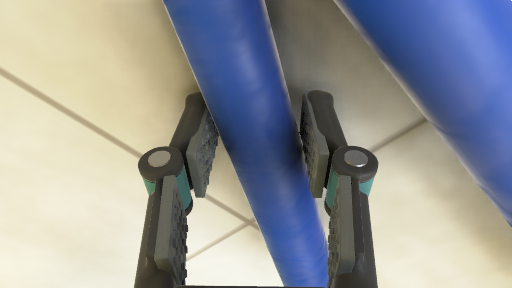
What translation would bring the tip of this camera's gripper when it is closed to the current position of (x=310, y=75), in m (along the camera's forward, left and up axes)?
(0.012, -0.025, 0.027)

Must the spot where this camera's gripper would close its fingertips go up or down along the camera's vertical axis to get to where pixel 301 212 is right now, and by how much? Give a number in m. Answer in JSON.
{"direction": "down", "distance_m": 0.038}

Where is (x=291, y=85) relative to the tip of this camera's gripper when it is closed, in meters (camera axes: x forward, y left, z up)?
(0.016, -0.016, 0.023)

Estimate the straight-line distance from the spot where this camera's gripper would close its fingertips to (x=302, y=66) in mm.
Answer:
38

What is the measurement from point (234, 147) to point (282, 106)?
0.03 metres

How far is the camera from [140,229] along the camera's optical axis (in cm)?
23.6

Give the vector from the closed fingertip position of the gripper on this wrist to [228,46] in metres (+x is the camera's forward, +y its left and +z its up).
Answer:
(-0.038, 0.010, 0.025)

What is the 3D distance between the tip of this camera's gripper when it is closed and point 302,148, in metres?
0.02

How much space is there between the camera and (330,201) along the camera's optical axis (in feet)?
0.36

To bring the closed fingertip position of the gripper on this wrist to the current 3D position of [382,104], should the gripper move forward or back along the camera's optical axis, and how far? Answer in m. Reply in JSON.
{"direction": "forward", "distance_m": 0.022}

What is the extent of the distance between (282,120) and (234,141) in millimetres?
21

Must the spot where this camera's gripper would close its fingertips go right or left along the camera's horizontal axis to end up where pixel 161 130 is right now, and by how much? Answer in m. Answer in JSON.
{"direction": "left", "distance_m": 0.055}

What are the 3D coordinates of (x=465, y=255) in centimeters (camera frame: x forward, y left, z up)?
(24.9, -17.1, -9.1)

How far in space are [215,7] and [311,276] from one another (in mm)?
142

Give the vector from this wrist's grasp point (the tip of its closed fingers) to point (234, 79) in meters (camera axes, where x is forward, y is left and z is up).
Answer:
(-0.032, 0.009, 0.016)

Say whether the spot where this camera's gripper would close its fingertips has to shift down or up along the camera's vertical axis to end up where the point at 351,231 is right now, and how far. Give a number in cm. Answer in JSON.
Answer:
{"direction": "down", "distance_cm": 2.9}

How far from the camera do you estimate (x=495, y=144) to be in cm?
10.1

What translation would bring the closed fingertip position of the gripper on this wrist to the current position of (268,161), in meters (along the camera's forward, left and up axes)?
(-0.013, -0.004, -0.013)

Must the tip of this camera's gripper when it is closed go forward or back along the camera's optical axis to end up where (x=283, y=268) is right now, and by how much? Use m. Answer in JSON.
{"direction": "forward", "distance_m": 0.030}

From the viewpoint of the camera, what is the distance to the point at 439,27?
7.6 cm
